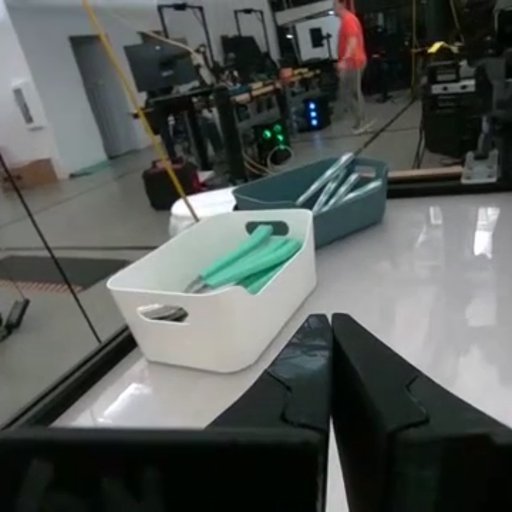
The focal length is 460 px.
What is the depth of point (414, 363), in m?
0.36
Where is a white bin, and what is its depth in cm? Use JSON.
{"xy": [216, 342], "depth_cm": 38.4}
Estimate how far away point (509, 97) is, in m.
0.45
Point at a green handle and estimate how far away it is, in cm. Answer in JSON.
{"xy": [260, 233], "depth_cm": 52.0}
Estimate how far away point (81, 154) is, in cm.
517.2
